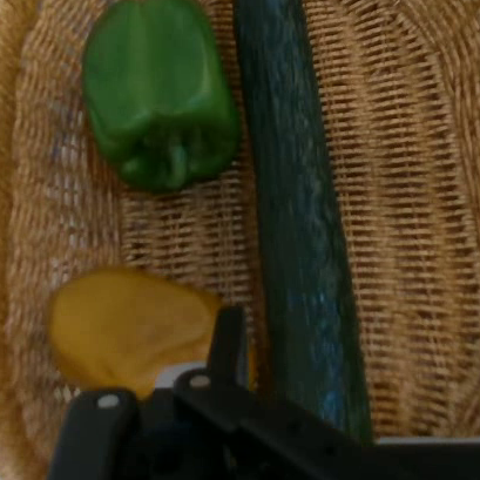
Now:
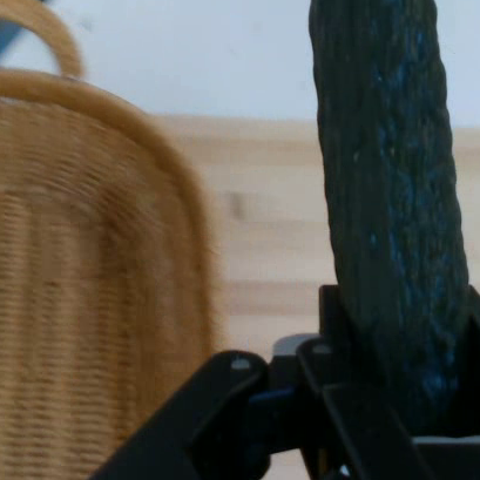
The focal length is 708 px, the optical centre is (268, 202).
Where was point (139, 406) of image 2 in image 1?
[474, 214]
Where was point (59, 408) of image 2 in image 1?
[379, 222]
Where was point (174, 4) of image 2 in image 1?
out of view
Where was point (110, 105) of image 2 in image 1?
out of view
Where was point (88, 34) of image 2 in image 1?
out of view
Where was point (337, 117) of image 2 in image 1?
moved
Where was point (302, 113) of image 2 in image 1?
out of view
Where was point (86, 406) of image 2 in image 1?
[410, 218]
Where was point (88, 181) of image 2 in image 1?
out of view
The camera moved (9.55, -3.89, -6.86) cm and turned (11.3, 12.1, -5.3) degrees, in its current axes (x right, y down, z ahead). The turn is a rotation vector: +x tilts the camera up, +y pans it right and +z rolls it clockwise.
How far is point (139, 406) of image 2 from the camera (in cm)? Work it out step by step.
In image 1: (474, 214)
Lens distortion: small
Corrected for the turn = (474, 214) rotated by (-11.3, -12.1, 5.3) degrees = (313, 365)
Disparity in x = 313 - 139 = 174 px
Pixels from centre = 313 - 268 = 45 px
Depth = (focal length · move right - pixels from centre · move ahead) / disparity = (708 · 9.55 - 45 · (-6.86)) / 174 = (6761.4 - (-308.7)) / 174 = 7070.1 / 174 = 40.6 cm
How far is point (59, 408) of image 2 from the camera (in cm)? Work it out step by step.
In image 1: (379, 222)
Lens distortion: small
Corrected for the turn = (379, 222) rotated by (-11.3, -12.1, 5.3) degrees = (220, 367)
Disparity in x = 220 - 59 = 161 px
Pixels from centre = 220 - 268 = -48 px
Depth = (focal length · move right - pixels from centre · move ahead) / disparity = (708 · 9.55 - (-48) · (-6.86)) / 161 = (6761.4 - 329.28) / 161 = 6432.12 / 161 = 40.0 cm
